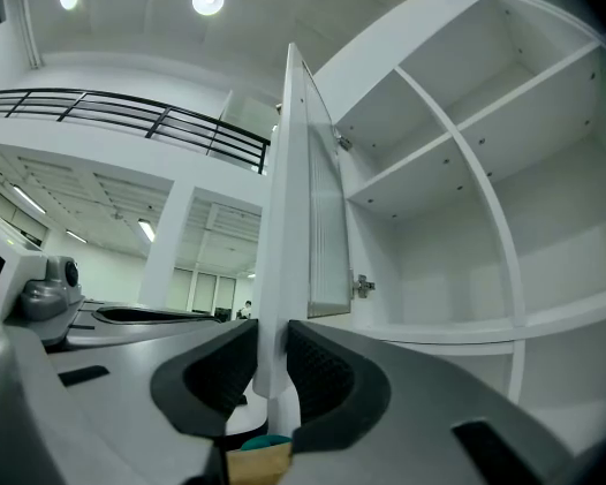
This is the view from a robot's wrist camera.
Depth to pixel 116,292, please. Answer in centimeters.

Estimated at 291.7 cm.

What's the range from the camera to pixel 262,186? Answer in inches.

Estimated at 76.9 in.

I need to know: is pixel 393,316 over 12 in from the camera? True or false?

true

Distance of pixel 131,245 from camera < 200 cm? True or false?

false

